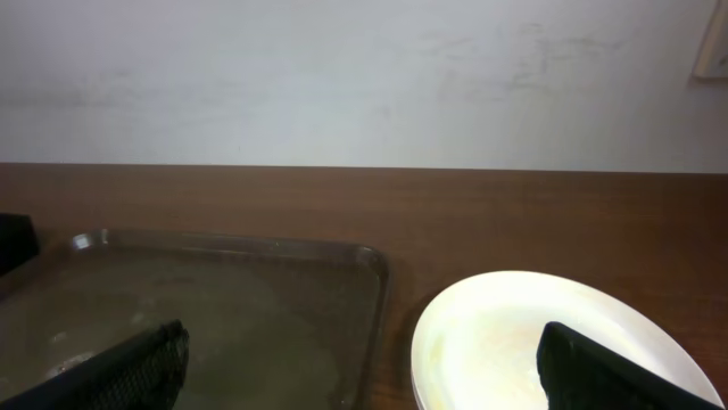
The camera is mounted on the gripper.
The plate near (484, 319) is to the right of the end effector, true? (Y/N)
Y
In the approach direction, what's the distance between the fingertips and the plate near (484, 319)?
around 16.9 centimeters
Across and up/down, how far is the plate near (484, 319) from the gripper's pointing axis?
right by 10.2 centimeters, then down by 14.5 centimeters
